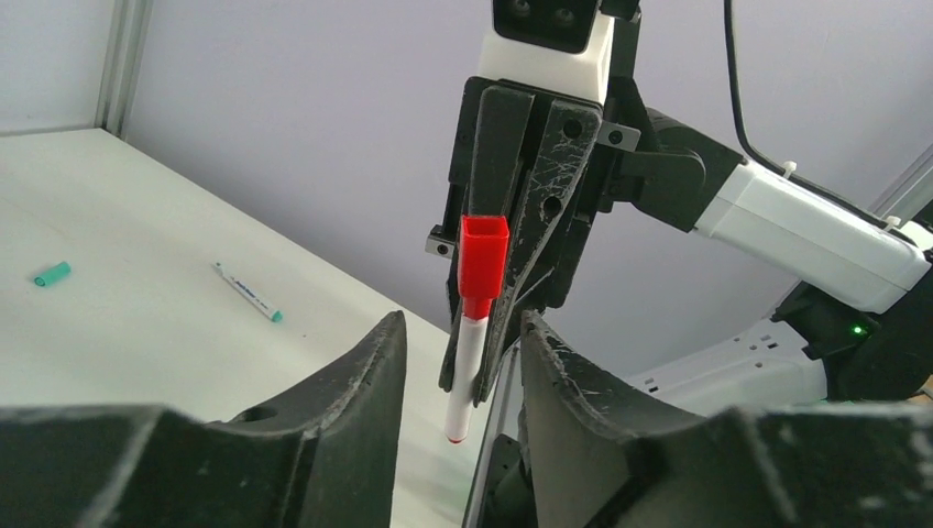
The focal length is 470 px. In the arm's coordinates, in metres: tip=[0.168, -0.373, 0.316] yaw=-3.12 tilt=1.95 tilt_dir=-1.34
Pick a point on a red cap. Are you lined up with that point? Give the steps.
Red cap: pixel (484, 230)
Where the gripper would land if lowered straight down: (463, 321)
Gap right in the picture ~ -0.007 m (measured in the arm's xy plane; from this camera angle, the point appears right of the landing spot)
Gap up in the picture ~ 0.011 m
Picture right, in the arm's axes = (cos(yaw), sin(yaw)) = (cos(-3.12), sin(-3.12)) = (-1.000, -0.022)
Picture up, in the arm's axes = (-sin(yaw), cos(yaw)) = (0.022, -1.000)
Move = gap right * picture right + gap up * picture up = -0.007 * (-1.000, -0.022) + 0.011 * (0.022, -1.000) = (0.007, -0.011) m
Goal = tip + move = (0.168, -0.373) + (0.007, -0.011) = (0.175, -0.384) m
Length of the move = sqrt(0.007**2 + (-0.011)**2) = 0.013 m
Lined up (within 0.02 m)? 0.013 < 0.02, so yes
